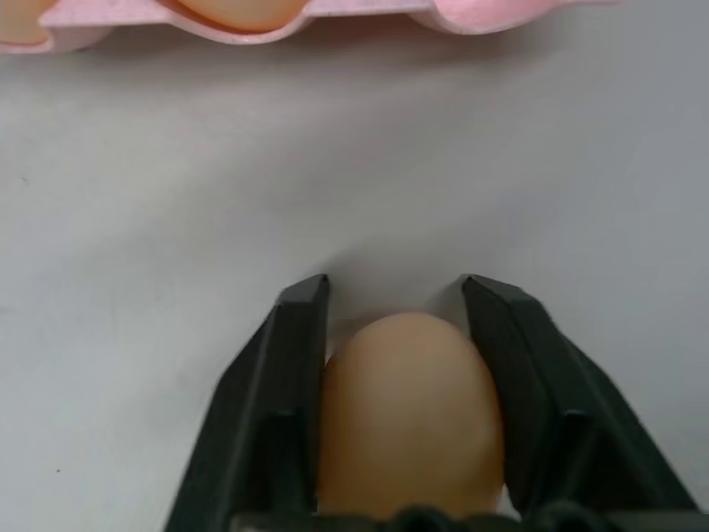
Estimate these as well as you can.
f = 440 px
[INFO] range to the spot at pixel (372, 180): 9.6 cm
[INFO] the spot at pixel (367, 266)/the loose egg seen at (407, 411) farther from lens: The spot at pixel (367, 266)
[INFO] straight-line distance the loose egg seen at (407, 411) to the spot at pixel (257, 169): 6.0 cm
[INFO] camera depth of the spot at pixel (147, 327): 9.5 cm
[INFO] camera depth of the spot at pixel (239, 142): 9.7 cm
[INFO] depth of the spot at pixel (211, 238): 9.6 cm
